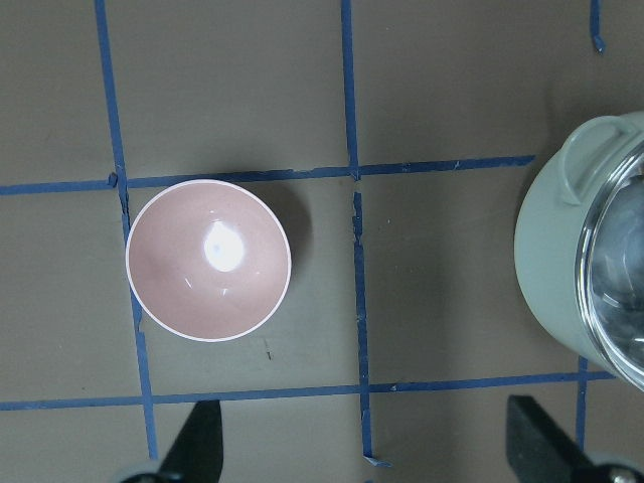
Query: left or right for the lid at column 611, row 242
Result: Right.
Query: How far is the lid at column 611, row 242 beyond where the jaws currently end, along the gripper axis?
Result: 11.5 in.
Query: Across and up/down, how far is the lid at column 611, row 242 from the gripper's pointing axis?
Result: Right 10.2 in, then up 1.0 in.
